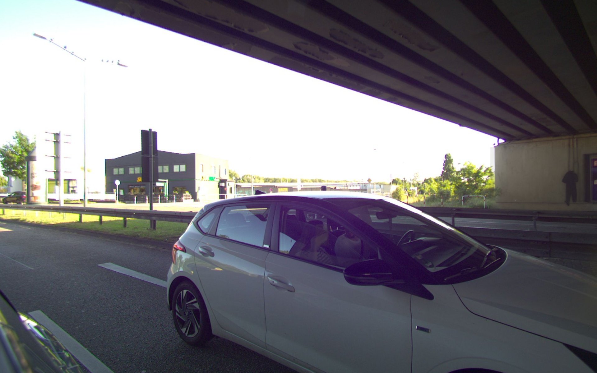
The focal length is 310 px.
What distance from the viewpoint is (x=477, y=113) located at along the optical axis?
583 inches

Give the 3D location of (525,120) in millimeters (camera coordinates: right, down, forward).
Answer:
(12098, -3322, 16241)

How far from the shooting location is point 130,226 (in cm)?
1231

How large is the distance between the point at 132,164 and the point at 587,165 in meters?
55.0

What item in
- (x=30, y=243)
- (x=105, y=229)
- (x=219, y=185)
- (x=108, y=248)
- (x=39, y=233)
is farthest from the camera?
(x=219, y=185)

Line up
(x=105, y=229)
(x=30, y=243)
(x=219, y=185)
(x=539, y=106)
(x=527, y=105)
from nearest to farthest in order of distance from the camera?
(x=30, y=243)
(x=105, y=229)
(x=527, y=105)
(x=539, y=106)
(x=219, y=185)

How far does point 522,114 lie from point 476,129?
7.65 ft

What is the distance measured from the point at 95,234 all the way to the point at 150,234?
8.59 ft

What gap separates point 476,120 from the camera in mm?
15951

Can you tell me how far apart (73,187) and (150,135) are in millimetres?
63400

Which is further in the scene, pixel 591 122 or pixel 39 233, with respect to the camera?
pixel 591 122

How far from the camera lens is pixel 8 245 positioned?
360 inches

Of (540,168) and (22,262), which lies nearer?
(22,262)

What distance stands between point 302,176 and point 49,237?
54.3 feet

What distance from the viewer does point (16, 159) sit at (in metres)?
42.6

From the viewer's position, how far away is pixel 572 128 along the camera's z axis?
70.2 feet

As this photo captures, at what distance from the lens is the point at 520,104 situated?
1330cm

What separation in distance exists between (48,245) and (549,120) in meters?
22.4

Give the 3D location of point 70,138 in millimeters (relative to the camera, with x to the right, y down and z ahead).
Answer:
(-15623, -3195, 21673)

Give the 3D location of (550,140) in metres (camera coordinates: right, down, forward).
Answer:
(16.27, -2.79, 19.64)

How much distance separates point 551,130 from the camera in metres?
20.2

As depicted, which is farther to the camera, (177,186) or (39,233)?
(177,186)

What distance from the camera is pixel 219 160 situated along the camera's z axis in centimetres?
5458
